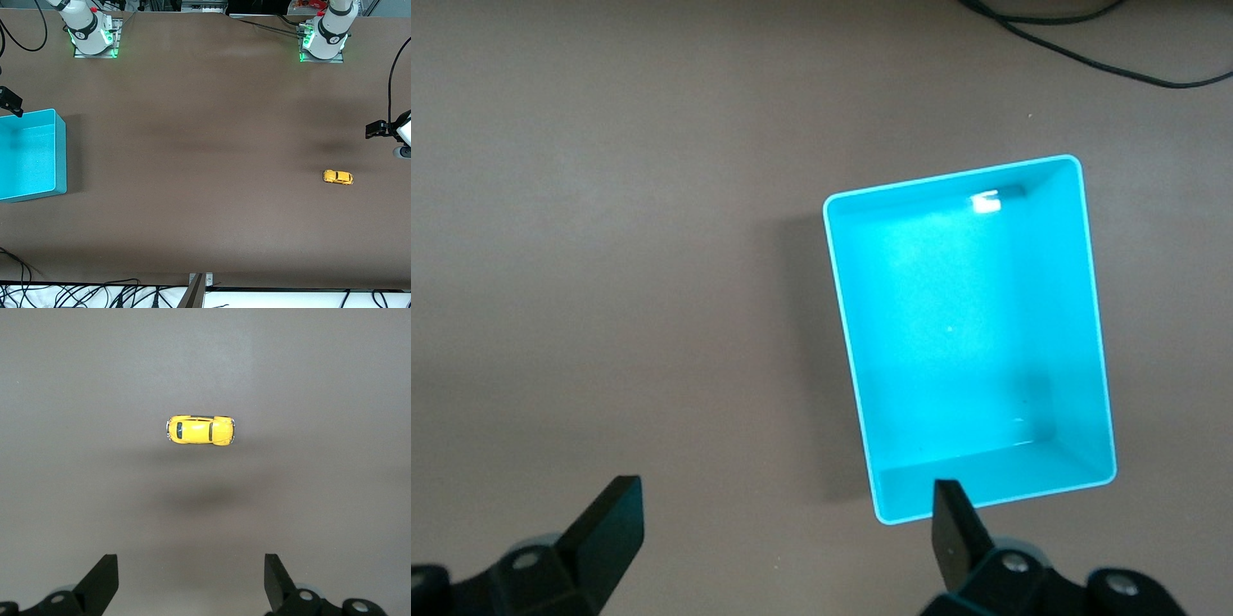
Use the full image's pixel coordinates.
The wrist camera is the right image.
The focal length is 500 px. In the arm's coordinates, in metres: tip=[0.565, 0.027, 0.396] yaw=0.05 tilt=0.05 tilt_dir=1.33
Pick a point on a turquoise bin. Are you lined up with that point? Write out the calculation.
Turquoise bin: pixel (963, 321)
Spot straight below the gripper: (807, 339)
Offset right in the picture ≈ 0.177 m
Offset up in the picture ≈ 0.018 m
Picture right, in the arm's axes = (cos(yaw), sin(yaw)) = (cos(0.05), sin(0.05)) = (0.999, 0.050)
Picture up, in the arm's axes = (-sin(yaw), cos(yaw)) = (-0.050, 0.999)
Move = offset right × picture right + offset up × picture up = 0.177 × (0.999, 0.050) + 0.018 × (-0.050, 0.999) = (0.176, 0.027) m
New position = tip + move = (0.565, 0.027) + (0.176, 0.027) = (0.741, 0.054) m
Length of the move = √(0.176² + 0.027²) = 0.178 m
Lined up (within 0.02 m)? 0.178 ≥ 0.02, so no
